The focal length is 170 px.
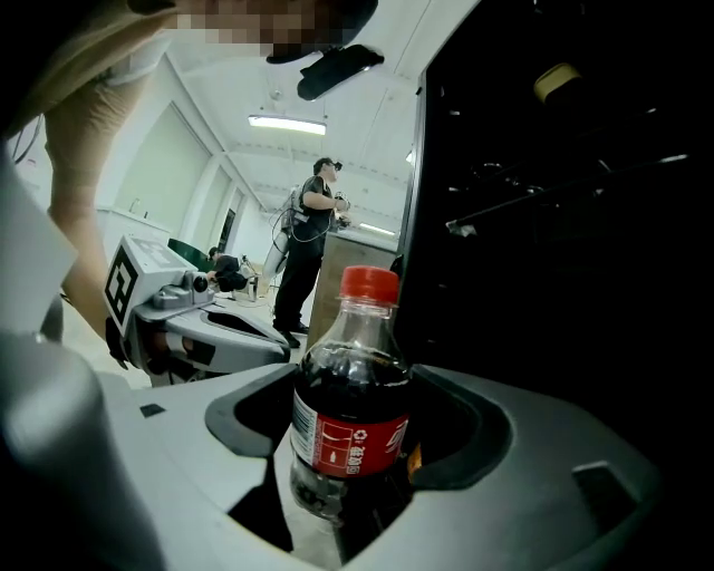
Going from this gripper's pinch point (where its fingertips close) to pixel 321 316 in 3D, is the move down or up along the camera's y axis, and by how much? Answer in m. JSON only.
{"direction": "down", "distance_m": 0.110}

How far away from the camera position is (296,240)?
1239mm

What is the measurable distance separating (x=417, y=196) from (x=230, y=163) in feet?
15.08

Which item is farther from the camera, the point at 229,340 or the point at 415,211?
the point at 415,211

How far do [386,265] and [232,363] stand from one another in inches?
30.99

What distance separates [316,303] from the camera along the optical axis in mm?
774

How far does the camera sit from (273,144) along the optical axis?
2.47 m

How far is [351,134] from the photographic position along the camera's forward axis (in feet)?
7.12

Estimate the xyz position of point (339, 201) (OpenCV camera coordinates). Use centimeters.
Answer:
(-13.8, -60.9, 118.9)

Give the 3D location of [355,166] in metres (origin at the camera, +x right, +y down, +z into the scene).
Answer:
(-0.053, -2.317, 2.983)

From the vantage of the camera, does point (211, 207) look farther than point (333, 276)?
Yes

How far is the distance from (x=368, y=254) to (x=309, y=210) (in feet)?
2.38

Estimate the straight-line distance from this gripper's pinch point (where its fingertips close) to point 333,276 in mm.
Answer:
695

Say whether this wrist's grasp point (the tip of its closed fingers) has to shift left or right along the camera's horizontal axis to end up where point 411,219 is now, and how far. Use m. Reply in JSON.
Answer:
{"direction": "right", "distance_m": 0.073}

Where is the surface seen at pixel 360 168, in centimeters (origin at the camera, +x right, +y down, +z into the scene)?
(5.9, -227.8, 300.6)

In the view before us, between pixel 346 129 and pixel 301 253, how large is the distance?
2.33 meters

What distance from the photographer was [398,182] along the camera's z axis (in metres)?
3.18

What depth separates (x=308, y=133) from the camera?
221.9 cm

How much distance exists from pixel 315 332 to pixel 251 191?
5114 mm

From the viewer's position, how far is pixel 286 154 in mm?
2650

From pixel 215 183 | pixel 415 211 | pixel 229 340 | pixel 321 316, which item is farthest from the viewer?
pixel 215 183

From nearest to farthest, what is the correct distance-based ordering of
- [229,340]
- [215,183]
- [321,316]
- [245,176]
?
[229,340], [321,316], [215,183], [245,176]

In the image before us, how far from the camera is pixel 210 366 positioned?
10.5cm

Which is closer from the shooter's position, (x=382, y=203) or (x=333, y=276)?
(x=333, y=276)

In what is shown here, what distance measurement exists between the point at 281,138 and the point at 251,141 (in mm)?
688

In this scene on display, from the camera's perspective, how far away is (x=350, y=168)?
2.96 m

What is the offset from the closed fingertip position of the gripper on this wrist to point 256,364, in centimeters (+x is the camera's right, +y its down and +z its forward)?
(-8.2, 1.9, 1.9)
